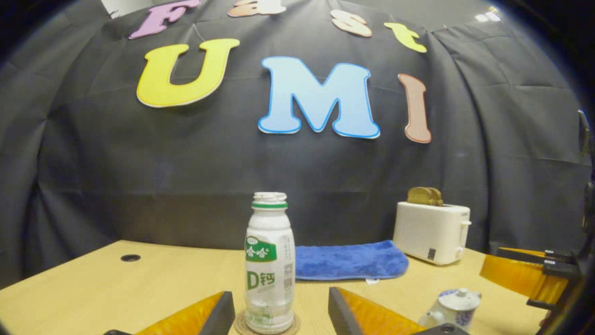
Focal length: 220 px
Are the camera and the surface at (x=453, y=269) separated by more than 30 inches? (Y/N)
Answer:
N.
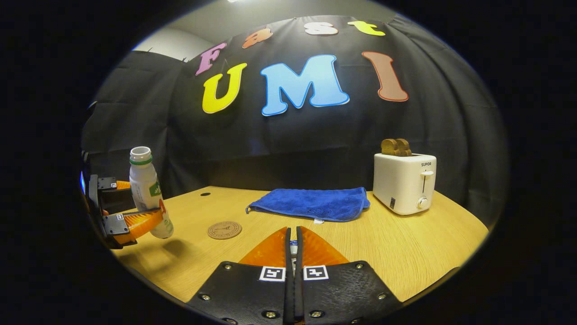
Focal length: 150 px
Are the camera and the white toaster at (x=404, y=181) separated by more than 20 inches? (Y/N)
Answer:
N.
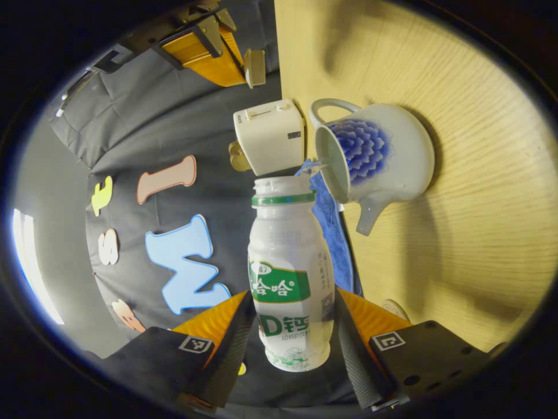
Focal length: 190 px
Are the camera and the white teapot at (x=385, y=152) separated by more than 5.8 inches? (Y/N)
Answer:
N.
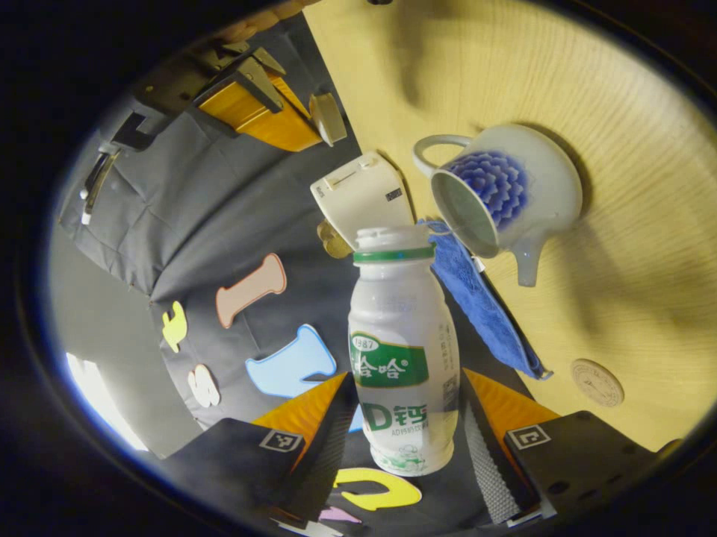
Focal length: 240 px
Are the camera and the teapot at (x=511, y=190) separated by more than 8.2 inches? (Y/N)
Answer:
N.
